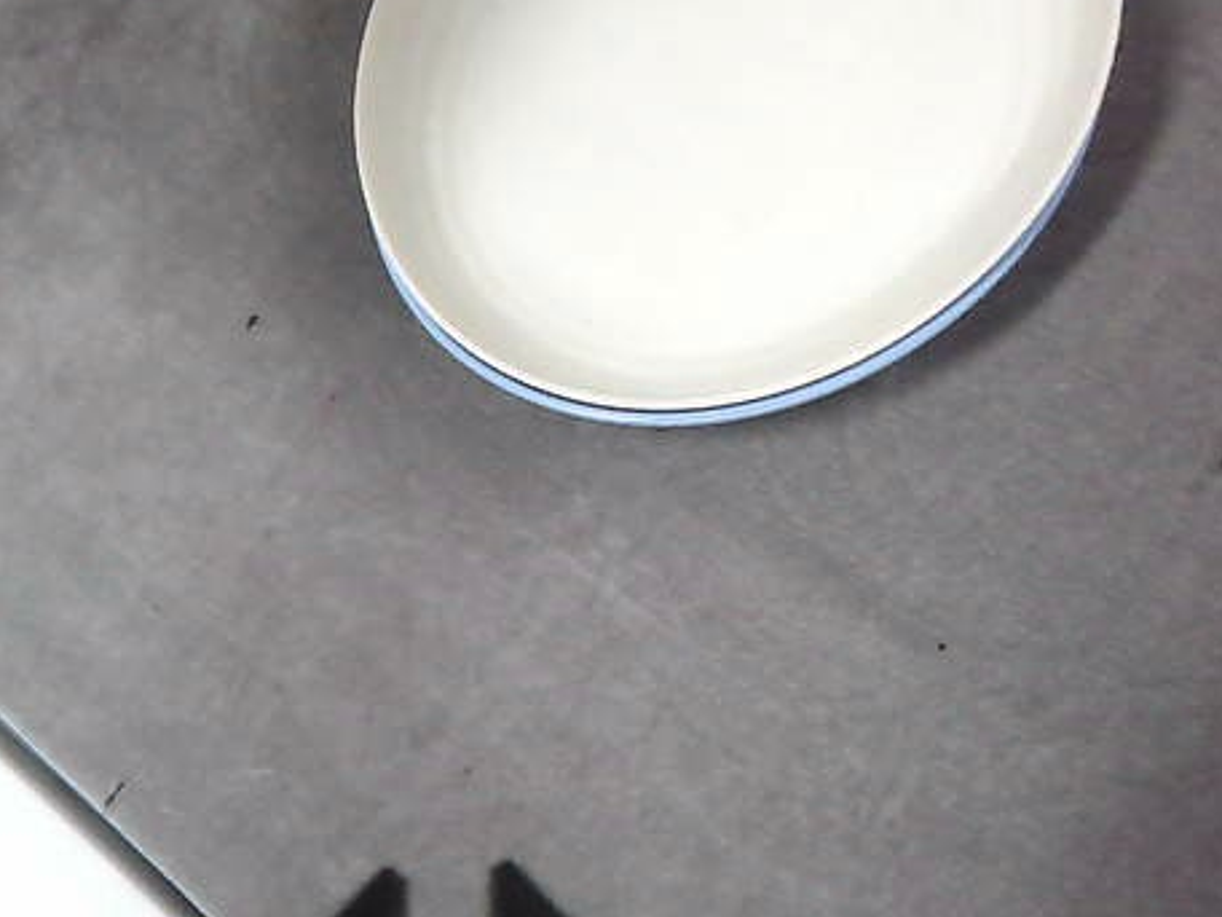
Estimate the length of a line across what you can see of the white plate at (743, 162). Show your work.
True span ≈ 18.5 cm
Edge pixels: (365, 201), (1059, 201)
Apparent span = 1059 - 365 = 694 px
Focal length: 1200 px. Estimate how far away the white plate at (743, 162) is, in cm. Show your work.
Distance from the camera = focal length × true span / apparent span = 1200 × 18.5 / 694 = 32.0 cm
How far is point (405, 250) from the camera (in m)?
0.354
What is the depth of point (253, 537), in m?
0.377
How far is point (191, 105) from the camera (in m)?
0.424
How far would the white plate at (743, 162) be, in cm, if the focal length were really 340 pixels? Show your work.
Distance from the camera = focal length × true span / apparent span = 340 × 18.5 / 694 = 9.1 cm
